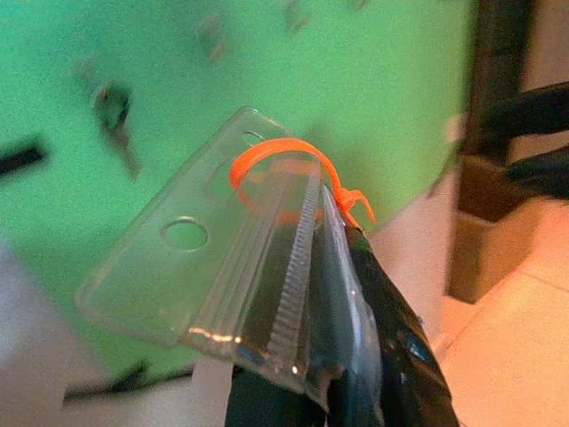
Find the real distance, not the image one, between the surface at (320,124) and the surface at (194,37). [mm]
157 mm
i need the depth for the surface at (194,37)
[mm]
266 mm
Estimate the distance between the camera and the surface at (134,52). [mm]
245 mm
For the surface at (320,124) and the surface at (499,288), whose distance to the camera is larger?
The surface at (499,288)
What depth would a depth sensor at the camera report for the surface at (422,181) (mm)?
566 mm
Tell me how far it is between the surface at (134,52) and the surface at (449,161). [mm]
513 mm
